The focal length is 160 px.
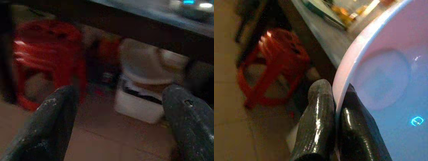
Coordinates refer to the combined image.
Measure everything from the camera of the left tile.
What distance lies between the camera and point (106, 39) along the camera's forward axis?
3.300 ft

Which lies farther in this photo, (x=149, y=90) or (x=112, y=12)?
(x=149, y=90)

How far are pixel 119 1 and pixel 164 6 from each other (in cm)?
13.2

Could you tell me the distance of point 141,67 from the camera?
946mm

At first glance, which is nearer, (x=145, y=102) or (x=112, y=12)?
(x=112, y=12)

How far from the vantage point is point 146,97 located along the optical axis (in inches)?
33.39

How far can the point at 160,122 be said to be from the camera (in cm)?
99.1

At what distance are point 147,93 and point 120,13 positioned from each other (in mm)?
545

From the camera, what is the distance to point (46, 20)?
0.844 metres

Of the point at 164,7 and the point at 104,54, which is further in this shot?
the point at 104,54

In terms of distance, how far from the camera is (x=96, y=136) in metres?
0.873

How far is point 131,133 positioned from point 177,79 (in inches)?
17.18

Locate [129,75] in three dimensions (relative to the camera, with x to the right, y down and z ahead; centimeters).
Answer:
(12.8, -2.7, 88.1)

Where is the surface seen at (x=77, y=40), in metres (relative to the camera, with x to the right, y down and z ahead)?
(-0.147, -0.198, 0.790)

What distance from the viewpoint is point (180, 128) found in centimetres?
7.5

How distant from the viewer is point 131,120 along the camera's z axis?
0.993 metres

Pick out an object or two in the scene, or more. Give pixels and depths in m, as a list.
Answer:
- white box (139, 100): 0.854 m

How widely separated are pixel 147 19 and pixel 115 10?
0.276 feet
